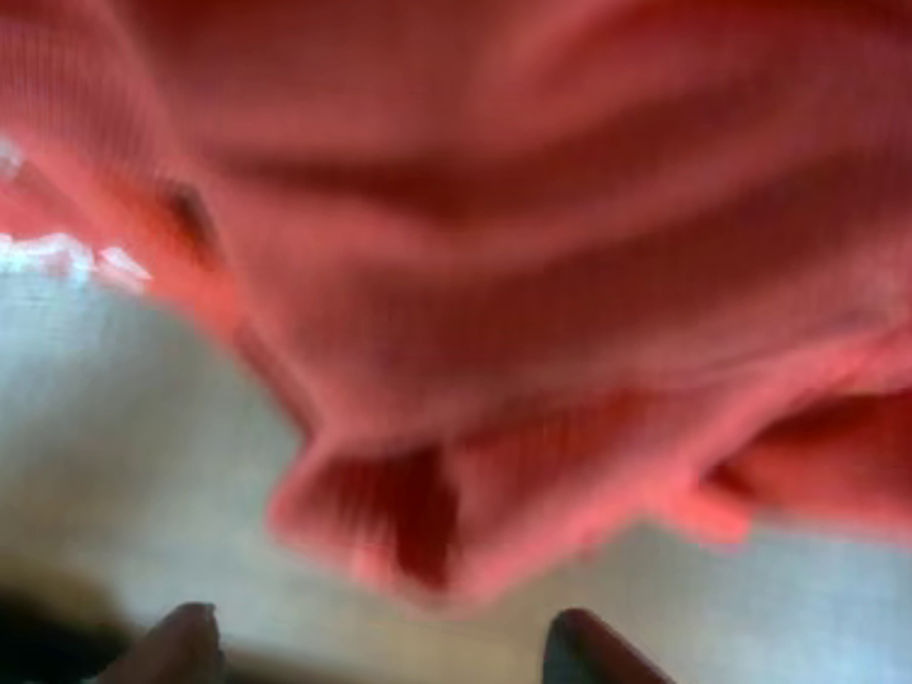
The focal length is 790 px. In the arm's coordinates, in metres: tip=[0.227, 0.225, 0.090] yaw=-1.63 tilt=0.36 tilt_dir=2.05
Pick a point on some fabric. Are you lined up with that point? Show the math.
Fabric: at (634, 204)
Where the gripper would land: (459, 435)
Error right in the image: about 0.019 m
Error up in the image: about 0.044 m
Image right, in the arm's axes = (cos(yaw), sin(yaw)) = (cos(-1.63), sin(-1.63)) = (-0.059, -0.998)
Image up, in the arm's axes = (-sin(yaw), cos(yaw)) = (0.998, -0.059)
Move = error right * image right + error up * image up = 0.019 * (-0.059, -0.998) + 0.044 * (0.998, -0.059) = (0.043, -0.022) m
New position = tip + move = (0.227, 0.225) + (0.043, -0.022) = (0.270, 0.203) m
Distance to move = sqrt(0.043^2 + (-0.022)^2) = 0.048 m
Lined up (within 0.02 m)? 0.048 >= 0.02, so no
